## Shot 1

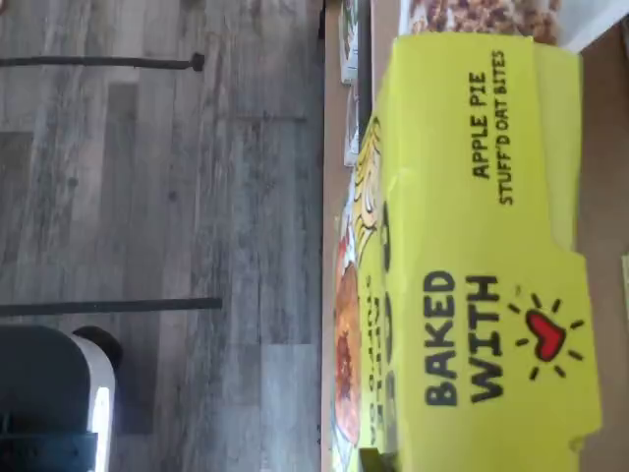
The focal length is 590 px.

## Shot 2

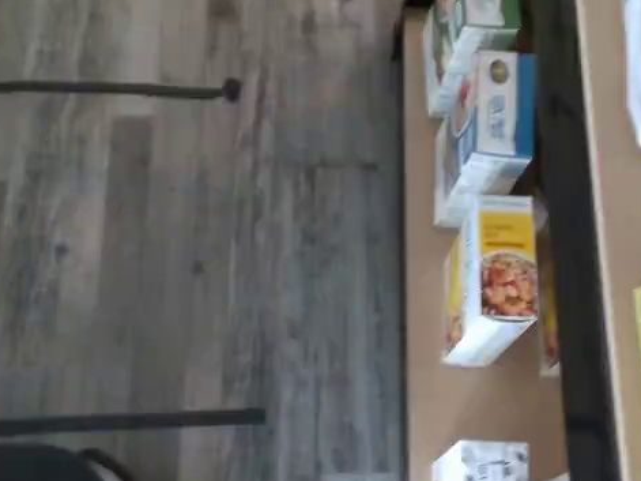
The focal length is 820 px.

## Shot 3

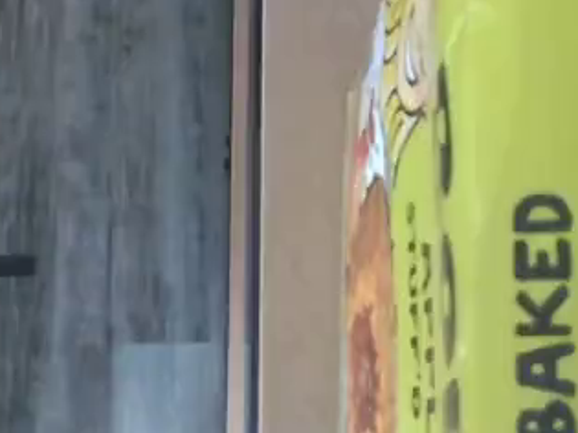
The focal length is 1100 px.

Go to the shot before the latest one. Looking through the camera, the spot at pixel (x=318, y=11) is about 126.4 centimeters away.
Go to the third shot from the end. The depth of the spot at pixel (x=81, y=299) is 101.6 centimeters.
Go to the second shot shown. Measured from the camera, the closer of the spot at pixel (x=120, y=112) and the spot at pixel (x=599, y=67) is the spot at pixel (x=599, y=67).
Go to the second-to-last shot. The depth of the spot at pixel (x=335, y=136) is 118.1 centimeters.
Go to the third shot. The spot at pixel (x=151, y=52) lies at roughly 105.7 centimeters from the camera.
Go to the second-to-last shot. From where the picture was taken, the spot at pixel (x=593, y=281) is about 34.2 centimeters away.
